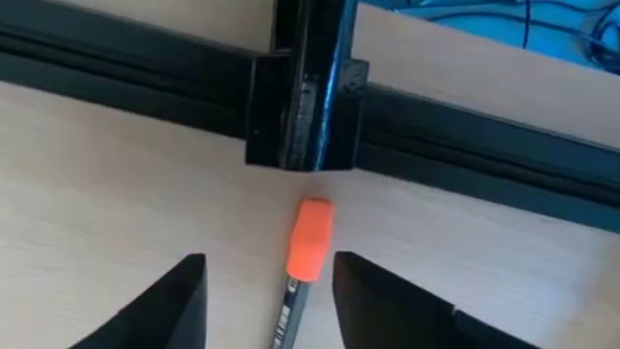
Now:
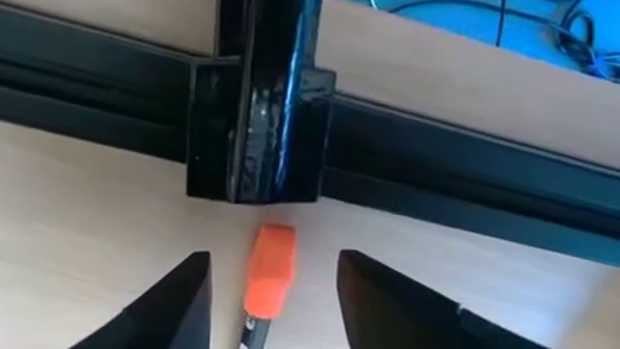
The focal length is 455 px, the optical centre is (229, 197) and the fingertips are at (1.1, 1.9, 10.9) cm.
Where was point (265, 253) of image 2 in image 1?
[305, 223]
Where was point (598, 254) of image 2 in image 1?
[604, 223]
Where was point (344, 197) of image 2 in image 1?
[376, 169]
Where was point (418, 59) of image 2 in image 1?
[438, 54]
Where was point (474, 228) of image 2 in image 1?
[492, 198]
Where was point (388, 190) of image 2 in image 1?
[417, 164]
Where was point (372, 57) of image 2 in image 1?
[399, 53]
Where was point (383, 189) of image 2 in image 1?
[412, 162]
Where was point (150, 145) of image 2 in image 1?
[217, 125]
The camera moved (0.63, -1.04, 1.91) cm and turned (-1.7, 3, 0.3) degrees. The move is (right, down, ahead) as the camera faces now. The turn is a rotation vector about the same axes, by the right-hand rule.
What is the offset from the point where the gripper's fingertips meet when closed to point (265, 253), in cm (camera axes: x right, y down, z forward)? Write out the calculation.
Match in image 1: (305, 223)
Lens distortion: small
Without the rotation = (305, 223) rotated by (1.7, -3, -0.3) degrees = (281, 209)
Shift in y = 209 - 253 = -44 px
Pixels from centre = 209 - 197 = 12 px
Depth = (focal length * move down - pixels from centre * move ahead) / shift = (455 * (-1.04) - 12 * 1.91) / (-44) = (-473.2 - 22.92) / (-44) = -496.12 / (-44) = 11.3 cm
Right of the camera = (x - centre x) * depth / focal length = (265 - 229) * 11.3 / 455 = 0.9 cm
Down from the camera = (y - centre y) * depth / focal length = (253 - 197) * 11.3 / 455 = 1.4 cm
From the fingertips = (right, down, depth) - fingertips = (0.9, 1.4, 11.3) - (1.1, 1.9, 10.9) = (-0.2, -0.5, 0.4) cm
Would the fingertips close on that exact spot? maybe
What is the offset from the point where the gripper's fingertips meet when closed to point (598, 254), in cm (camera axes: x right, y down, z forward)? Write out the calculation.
Match in image 1: (604, 223)
Lens distortion: small
Without the rotation = (604, 223) rotated by (1.7, -3, -0.3) degrees = (565, 207)
Shift in y = 207 - 254 = -47 px
Pixels from centre = 207 - 197 = 10 px
Depth = (focal length * move down - pixels from centre * move ahead) / shift = (455 * (-1.04) - 10 * 1.91) / (-47) = (-473.2 - 19.1) / (-47) = -492.3 / (-47) = 10.5 cm
Right of the camera = (x - centre x) * depth / focal length = (598 - 229) * 10.5 / 455 = 8.5 cm
Down from the camera = (y - centre y) * depth / focal length = (254 - 197) * 10.5 / 455 = 1.3 cm
From the fingertips = (right, down, depth) - fingertips = (8.5, 1.3, 10.5) - (1.1, 1.9, 10.9) = (7.4, -0.6, -0.4) cm
Would the fingertips close on that exact spot? no
